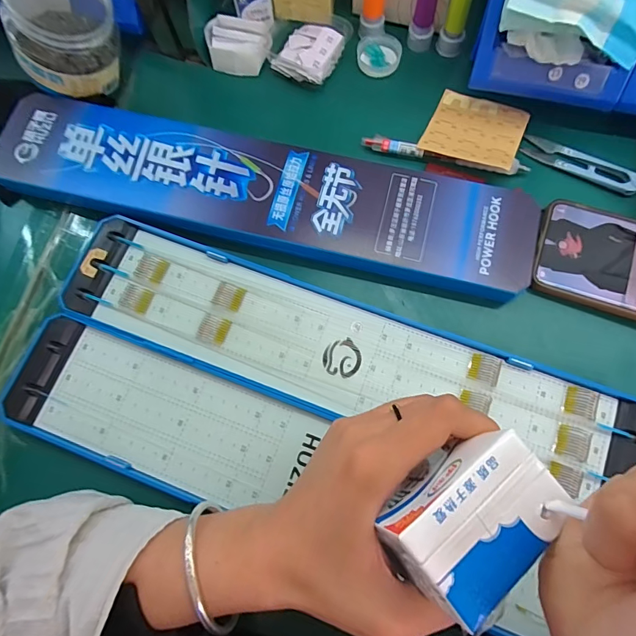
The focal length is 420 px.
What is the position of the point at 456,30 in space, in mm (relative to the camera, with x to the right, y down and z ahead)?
(128, -263, 381)

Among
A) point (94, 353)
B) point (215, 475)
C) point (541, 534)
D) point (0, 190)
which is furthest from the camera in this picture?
point (0, 190)

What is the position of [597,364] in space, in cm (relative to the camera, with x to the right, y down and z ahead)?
(21.0, 3.5, 30.3)

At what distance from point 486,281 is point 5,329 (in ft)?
1.247

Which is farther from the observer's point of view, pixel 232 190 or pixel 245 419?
pixel 232 190

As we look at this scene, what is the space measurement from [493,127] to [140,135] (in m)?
0.307

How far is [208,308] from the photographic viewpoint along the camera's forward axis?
1.089 ft

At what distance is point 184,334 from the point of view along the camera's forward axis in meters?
0.327

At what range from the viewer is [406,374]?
308 millimetres

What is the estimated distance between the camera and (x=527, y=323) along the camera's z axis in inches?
12.46

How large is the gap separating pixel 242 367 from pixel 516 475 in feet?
0.690

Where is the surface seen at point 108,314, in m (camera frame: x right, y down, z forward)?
(-0.166, -0.002, 0.337)

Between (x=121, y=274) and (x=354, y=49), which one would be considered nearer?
(x=121, y=274)

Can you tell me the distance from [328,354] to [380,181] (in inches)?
5.73

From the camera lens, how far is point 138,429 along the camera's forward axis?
0.311 meters

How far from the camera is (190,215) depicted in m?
0.339

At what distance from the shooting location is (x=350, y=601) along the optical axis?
184 mm

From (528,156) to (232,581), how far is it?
15.21 inches

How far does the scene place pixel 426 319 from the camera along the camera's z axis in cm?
32.3

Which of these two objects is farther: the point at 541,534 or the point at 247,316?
the point at 247,316

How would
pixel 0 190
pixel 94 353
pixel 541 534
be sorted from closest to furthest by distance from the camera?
pixel 541 534 → pixel 94 353 → pixel 0 190

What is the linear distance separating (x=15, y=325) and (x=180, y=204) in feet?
0.537

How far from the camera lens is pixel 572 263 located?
0.319m
